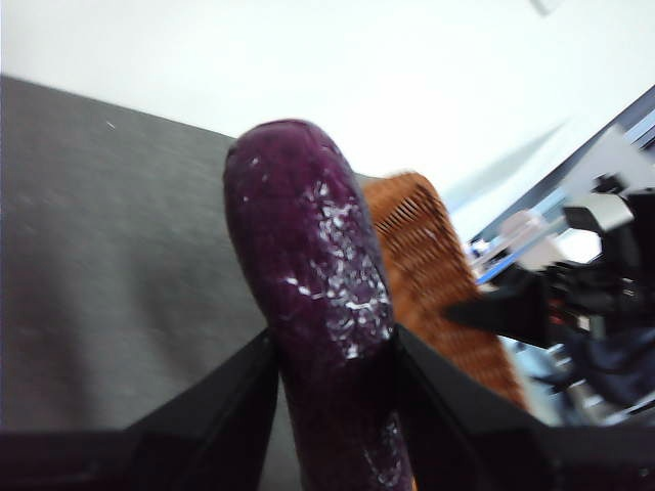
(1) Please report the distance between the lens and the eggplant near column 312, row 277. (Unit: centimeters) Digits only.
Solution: 10.4
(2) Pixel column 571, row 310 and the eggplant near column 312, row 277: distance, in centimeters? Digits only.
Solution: 33.7
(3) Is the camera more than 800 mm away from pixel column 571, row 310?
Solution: Nope
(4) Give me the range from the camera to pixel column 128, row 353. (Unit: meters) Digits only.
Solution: 0.432
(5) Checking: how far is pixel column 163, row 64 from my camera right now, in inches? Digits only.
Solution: 25.2
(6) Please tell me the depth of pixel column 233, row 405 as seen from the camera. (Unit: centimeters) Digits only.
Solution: 8.9
